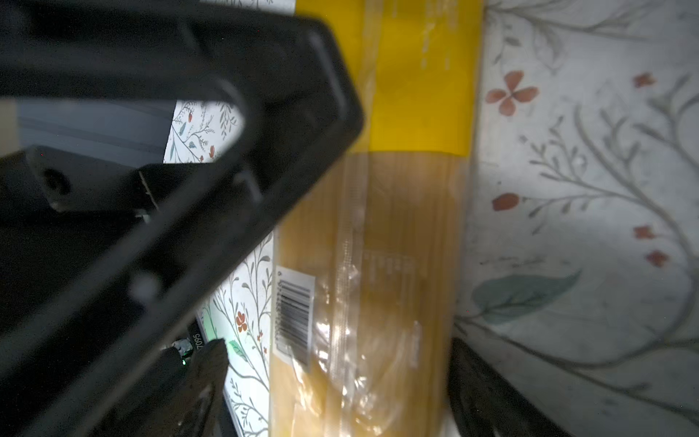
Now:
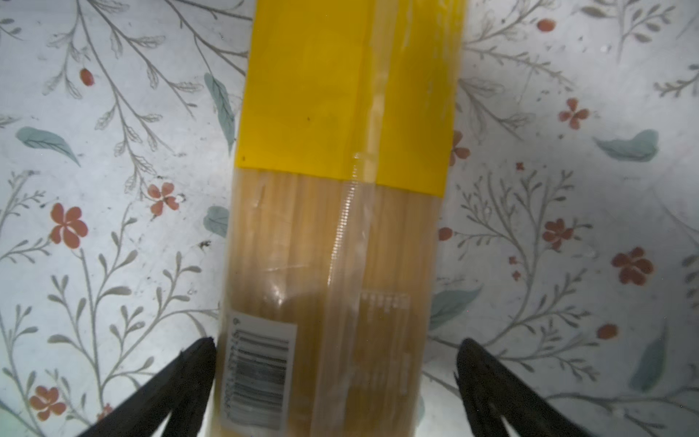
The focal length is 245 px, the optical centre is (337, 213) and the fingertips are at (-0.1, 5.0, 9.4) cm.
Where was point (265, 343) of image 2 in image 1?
[296, 290]
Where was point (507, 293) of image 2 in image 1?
[637, 287]
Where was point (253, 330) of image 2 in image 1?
[289, 280]
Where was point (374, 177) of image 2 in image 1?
[367, 146]
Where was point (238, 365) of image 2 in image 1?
[281, 307]
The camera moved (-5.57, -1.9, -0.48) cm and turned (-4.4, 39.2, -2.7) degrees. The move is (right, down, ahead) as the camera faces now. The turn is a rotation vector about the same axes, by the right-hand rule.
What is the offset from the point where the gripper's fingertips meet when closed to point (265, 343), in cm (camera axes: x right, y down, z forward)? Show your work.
In image 1: (296, 290)
Lens distortion: small
Corrected for the turn = (296, 290) rotated by (4.4, -39.2, 2.7) degrees = (57, 293)
Disparity in x = 57 - 265 = -208 px
Pixels from centre = 57 - 337 = -280 px
Depth = (focal length × move right - pixels from centre × move ahead) / disparity = (245 × (-5.57) - (-280) × (-0.48)) / (-208) = (-1364.65 - 134.4) / (-208) = -1499.05 / (-208) = 7.2 cm
Right of the camera ≈ -2.1 cm
Down from the camera ≈ 3.6 cm
Offset = (right, down, depth) - fingertips = (-2.1, 3.6, 7.2) - (-0.1, 5.0, 9.4) = (-2.0, -1.4, -2.2) cm
Would the fingertips close on that exact spot? no
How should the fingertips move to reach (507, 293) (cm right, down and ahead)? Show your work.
In image 1: (637, 287)
Lens distortion: small
Corrected for the turn = (637, 287) rotated by (4.4, -39.2, 2.7) degrees = (384, 250)
Disparity in x = 384 - 507 = -123 px
Pixels from centre = 384 - 337 = 47 px
Depth = (focal length × move right - pixels from centre × move ahead) / disparity = (245 × (-5.57) - 47 × (-0.48)) / (-123) = (-1364.65 - (-22.56)) / (-123) = -1342.09 / (-123) = 10.9 cm
Right of the camera ≈ 7.6 cm
Down from the camera ≈ 3.4 cm
Offset = (right, down, depth) - fingertips = (7.6, 3.4, 10.9) - (-0.1, 5.0, 9.4) = (7.7, -1.6, 1.5) cm
Would the fingertips close on that exact spot? no
